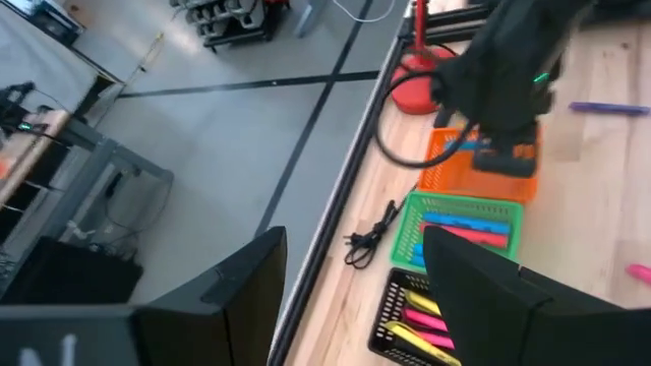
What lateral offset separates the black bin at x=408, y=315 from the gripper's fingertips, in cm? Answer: Best guess: 10.0 centimetres right.
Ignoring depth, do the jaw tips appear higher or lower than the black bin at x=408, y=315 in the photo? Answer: The jaw tips are higher in the photo.
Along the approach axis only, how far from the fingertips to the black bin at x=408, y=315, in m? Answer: It's 0.270 metres.
